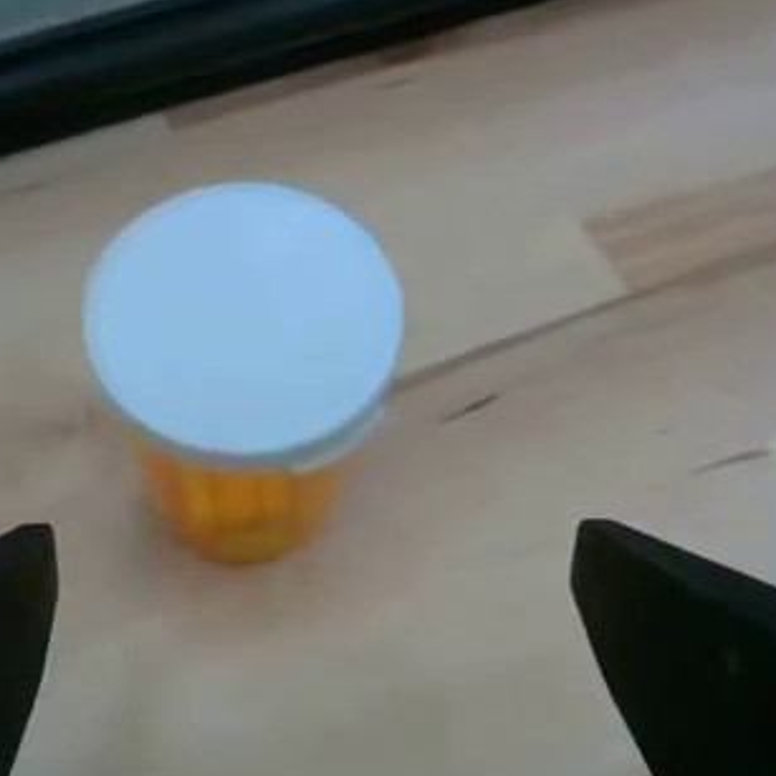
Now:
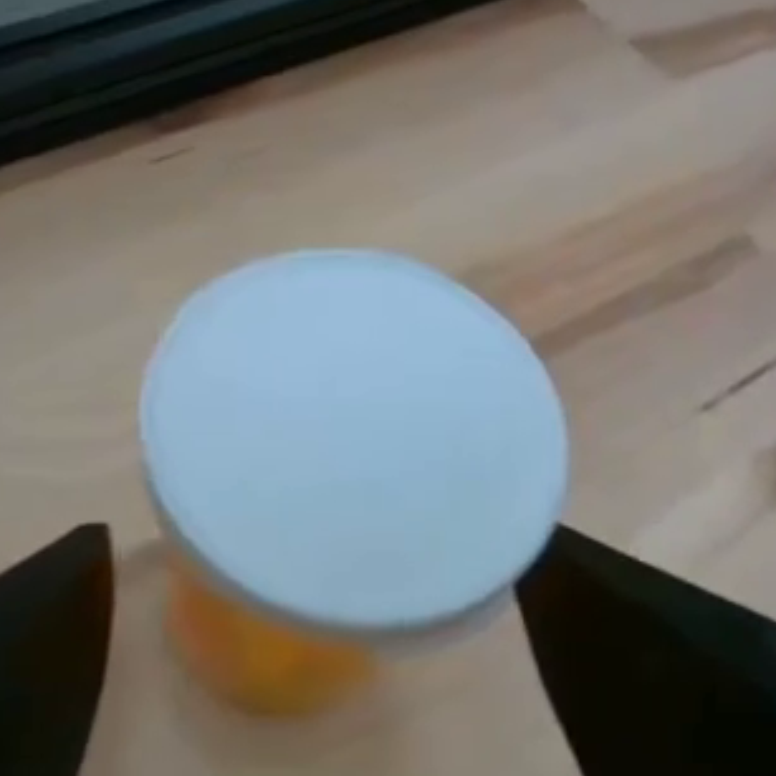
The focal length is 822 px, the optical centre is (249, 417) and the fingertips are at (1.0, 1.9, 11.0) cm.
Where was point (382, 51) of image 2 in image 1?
out of view
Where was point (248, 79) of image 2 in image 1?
[471, 19]
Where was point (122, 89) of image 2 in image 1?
[340, 29]
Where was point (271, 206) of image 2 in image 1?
[483, 132]
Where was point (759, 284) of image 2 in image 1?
out of view
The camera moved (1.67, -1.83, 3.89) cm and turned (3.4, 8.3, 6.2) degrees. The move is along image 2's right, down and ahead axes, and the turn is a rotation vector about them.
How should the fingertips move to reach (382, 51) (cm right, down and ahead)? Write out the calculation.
In image 1: out of view, so can't triangulate
Depth ~ 22.0 cm
Right of the camera = (x - centre x) * depth / focal length = (382 - 249) * 22.0 / 822 = 3.6 cm
Down from the camera = (y - centre y) * depth / focal length = (51 - 417) * 22.0 / 822 = -9.8 cm
From the fingertips = (right, down, depth) - fingertips = (3.6, -9.8, 22.0) - (1.0, 1.9, 11.0) = (2.6, -11.7, 11.0) cm
Between the fingers? no
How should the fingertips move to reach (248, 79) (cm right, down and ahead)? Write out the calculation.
In image 1: (471, 19)
Lens distortion: small
With the camera's turn undone = (471, 19) rotated by (-3.4, -8.3, -6.2) degrees = (304, 72)
Shift in x = 304 - 248 = 56 px
Pixels from centre = 304 - 249 = 55 px
Depth = (focal length * move right - pixels from centre * move ahead) / shift = (822 * 1.67 - 55 * 3.89) / 56 = (1372.74 - 213.95) / 56 = 1158.79 / 56 = 20.7 cm
Right of the camera = (x - centre x) * depth / focal length = (248 - 249) * 20.7 / 822 = 0.0 cm
Down from the camera = (y - centre y) * depth / focal length = (79 - 417) * 20.7 / 822 = -8.5 cm
From the fingertips = (right, down, depth) - fingertips = (0.0, -8.5, 20.7) - (1.0, 1.9, 11.0) = (-1.0, -10.4, 9.7) cm
Between the fingers? no
